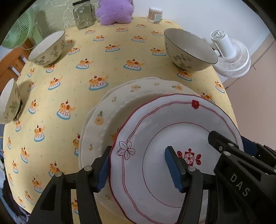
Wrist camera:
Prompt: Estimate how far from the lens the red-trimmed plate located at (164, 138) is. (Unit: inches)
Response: The depth is 5.1in.

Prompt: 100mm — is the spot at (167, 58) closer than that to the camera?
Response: no

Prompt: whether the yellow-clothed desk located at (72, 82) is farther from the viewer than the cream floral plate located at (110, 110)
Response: yes

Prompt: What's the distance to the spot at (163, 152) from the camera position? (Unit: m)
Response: It's 0.124m away.

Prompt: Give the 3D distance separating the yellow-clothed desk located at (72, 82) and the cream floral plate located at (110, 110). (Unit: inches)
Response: Roughly 5.2in in a straight line.

